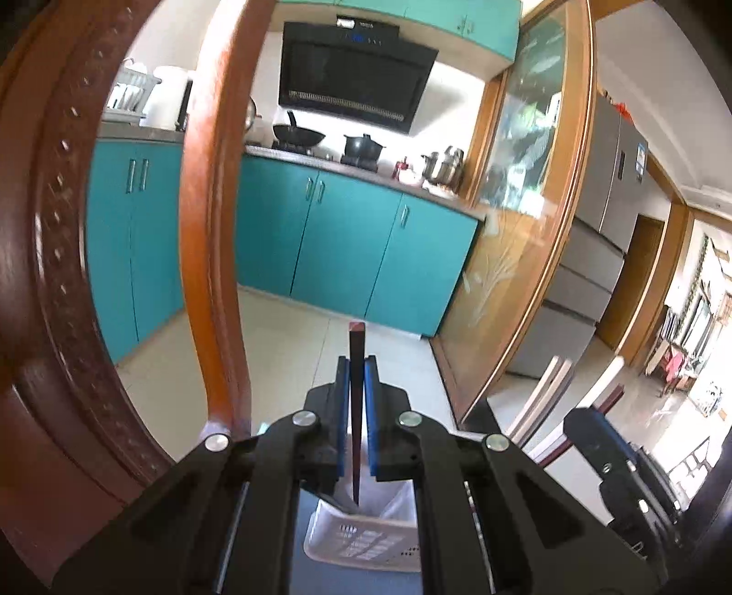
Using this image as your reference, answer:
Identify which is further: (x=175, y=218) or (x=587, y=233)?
(x=587, y=233)

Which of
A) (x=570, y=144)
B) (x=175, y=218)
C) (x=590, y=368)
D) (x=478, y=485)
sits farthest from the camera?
(x=590, y=368)

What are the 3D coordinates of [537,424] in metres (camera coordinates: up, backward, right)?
(-0.098, -0.163, 0.140)

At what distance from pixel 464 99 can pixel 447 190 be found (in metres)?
0.717

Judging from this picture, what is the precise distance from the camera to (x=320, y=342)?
1274 mm

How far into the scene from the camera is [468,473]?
6.1 centimetres

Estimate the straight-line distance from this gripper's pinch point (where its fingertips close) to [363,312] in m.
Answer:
1.368

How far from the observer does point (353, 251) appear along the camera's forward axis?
1365mm

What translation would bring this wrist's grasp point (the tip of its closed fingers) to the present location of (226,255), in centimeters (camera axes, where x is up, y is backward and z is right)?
(6.1, -4.1, -8.4)

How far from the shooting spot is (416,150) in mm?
1588

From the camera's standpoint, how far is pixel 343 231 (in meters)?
1.329

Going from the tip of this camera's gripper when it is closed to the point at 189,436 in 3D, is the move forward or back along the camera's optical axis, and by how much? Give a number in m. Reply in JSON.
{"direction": "forward", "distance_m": 0.508}

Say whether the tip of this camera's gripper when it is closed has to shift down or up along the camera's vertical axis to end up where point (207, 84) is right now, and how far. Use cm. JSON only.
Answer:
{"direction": "up", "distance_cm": 15.8}

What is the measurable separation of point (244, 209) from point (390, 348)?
3.326 ft

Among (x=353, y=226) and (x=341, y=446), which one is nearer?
(x=341, y=446)

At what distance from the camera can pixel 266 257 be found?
139.3cm

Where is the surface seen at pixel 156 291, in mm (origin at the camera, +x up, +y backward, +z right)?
(11, -843, -720)

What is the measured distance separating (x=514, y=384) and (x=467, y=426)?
583 mm

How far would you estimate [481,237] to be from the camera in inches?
50.30

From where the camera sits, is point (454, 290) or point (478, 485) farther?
point (454, 290)

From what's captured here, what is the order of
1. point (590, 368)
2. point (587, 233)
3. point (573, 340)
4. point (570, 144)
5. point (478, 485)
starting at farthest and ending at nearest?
point (590, 368), point (573, 340), point (587, 233), point (570, 144), point (478, 485)

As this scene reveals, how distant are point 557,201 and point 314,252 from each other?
1.092m

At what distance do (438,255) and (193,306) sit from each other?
131.2 cm

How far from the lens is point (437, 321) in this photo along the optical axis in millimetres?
1501

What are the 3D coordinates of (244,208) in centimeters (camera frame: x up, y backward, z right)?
(43.4, -129.3, -55.3)

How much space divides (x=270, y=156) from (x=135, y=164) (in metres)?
0.745

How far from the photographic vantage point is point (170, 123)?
66.8cm
